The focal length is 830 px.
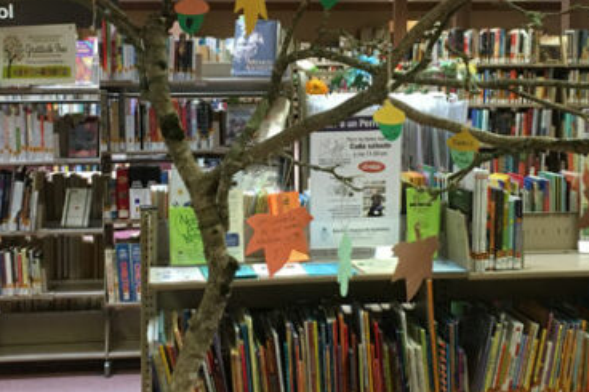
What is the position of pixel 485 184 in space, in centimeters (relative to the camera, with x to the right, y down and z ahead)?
(68, -4, 297)

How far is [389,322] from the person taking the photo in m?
2.98

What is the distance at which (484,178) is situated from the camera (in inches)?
118

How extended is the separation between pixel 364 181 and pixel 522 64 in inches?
242

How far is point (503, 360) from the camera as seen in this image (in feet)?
9.64

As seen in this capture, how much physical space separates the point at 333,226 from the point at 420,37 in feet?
6.14

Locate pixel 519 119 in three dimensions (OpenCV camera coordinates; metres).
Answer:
(2.37, -0.82, 8.76)

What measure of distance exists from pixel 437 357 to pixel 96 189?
334 centimetres

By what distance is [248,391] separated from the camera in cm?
286

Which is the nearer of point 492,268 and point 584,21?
point 492,268

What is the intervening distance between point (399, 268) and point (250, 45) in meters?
4.65

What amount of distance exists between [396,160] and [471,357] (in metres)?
0.76

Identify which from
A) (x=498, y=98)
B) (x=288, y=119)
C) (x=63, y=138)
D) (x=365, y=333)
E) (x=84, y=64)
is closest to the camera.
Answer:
(x=365, y=333)

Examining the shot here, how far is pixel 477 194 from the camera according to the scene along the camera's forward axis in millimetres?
2962

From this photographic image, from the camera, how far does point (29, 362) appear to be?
18.6 feet

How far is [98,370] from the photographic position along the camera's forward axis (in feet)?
18.7

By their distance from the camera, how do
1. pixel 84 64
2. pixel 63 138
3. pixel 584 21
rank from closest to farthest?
1. pixel 63 138
2. pixel 84 64
3. pixel 584 21

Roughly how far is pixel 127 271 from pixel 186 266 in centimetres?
252

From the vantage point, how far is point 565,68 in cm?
858

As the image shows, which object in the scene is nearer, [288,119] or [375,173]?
[375,173]

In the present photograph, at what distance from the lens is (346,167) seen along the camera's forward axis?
2.89 m

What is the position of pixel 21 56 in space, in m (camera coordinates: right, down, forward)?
(-1.71, -0.87, 5.16)

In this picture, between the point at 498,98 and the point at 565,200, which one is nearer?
the point at 565,200
